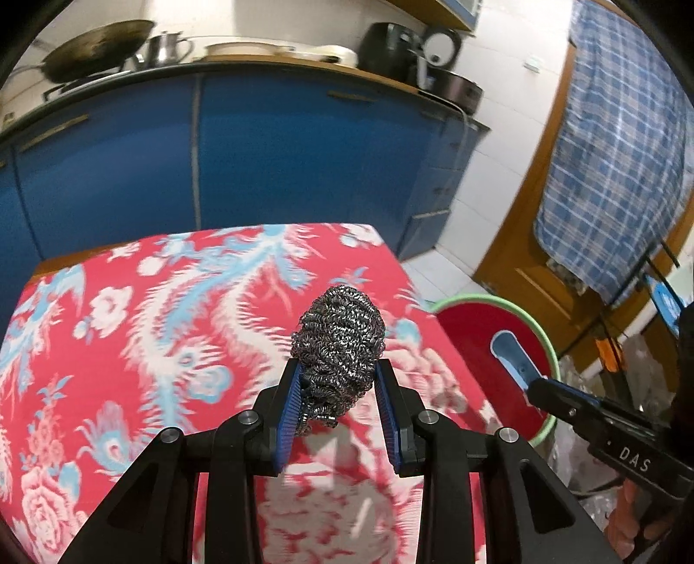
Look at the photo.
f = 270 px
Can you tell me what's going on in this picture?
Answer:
A black gripper holds a metallic scourer above a table with a red floral cloth in a kitchen with blue cabinets.
Which object, the grey steel-wool scourer near (341, 336) or the spot at (245, 497), has more distance to the camera? Tell me briefly.
Answer:
The grey steel-wool scourer near (341, 336) sits farther back.
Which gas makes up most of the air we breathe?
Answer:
Nitrogen
How far off is the red flowered tablecloth near (130, 347) from whoever took this picture? Tell me briefly.
Answer:
187 millimetres or so.
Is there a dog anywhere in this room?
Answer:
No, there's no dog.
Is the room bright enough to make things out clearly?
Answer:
Yes, the room is well lit and most things are easy to make out.
